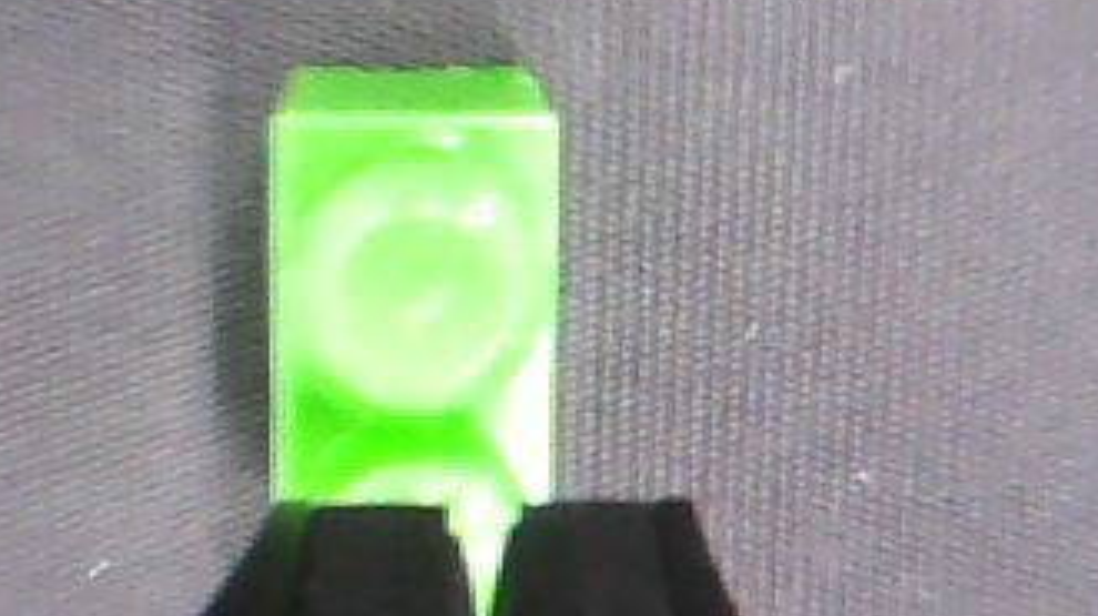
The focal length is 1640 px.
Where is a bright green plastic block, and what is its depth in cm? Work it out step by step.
Position in the image: (410, 191)
Opposite edges: (274, 337), (553, 337)
Span in pixels = 553 − 274 = 279 px
Real span ≈ 2.9 cm
Depth = focal length × real span / span in pixels = 1640 × 2.9 / 279 = 17.0 cm
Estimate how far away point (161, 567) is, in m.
0.214
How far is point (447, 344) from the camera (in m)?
0.158
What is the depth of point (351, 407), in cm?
16.6
